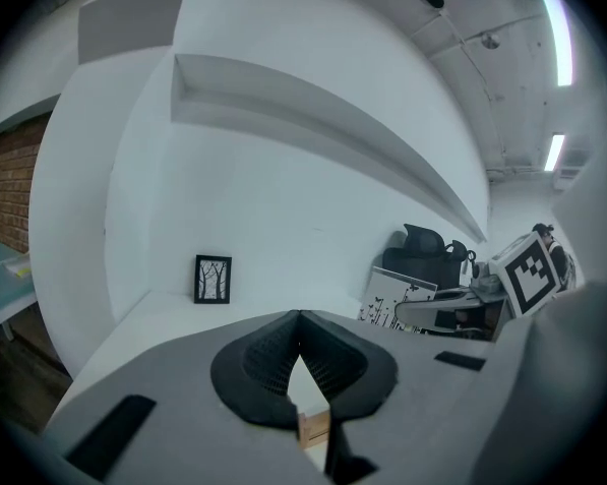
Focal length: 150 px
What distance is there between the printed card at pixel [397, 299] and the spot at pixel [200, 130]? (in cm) 65.6 cm
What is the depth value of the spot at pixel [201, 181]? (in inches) 15.8 in
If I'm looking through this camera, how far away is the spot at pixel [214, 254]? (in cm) 44.9 cm
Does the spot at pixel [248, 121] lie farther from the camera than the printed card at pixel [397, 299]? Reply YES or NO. YES
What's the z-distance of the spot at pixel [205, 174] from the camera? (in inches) 15.8 in
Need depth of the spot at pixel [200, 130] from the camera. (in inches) 14.4 in
